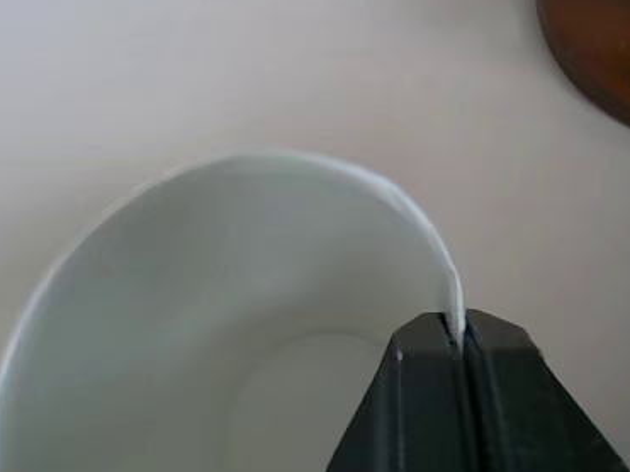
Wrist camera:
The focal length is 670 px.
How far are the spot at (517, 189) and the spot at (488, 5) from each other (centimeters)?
That's roughly 5.9 cm.
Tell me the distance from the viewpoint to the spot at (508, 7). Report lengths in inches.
7.7 in, roughly.
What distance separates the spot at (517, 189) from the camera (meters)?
0.179 m from the camera.
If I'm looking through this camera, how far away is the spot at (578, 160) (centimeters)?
About 17.8 cm.
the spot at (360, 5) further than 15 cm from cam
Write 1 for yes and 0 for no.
1
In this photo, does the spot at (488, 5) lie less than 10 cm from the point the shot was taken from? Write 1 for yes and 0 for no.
0
